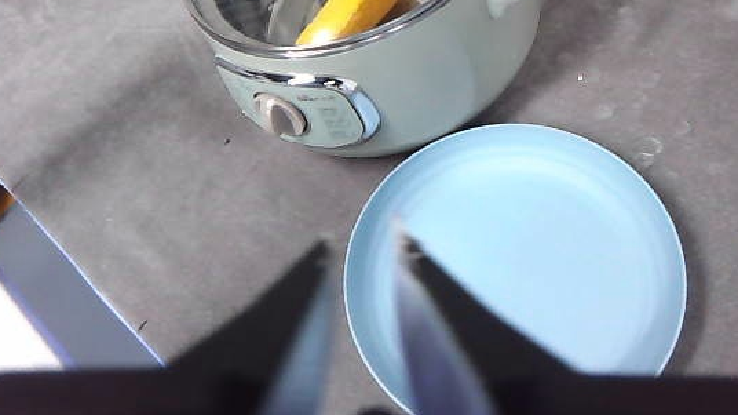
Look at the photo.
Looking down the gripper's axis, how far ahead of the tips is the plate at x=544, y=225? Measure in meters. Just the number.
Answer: 0.232
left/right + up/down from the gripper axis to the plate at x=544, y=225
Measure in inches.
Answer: right: 4.5, down: 5.0
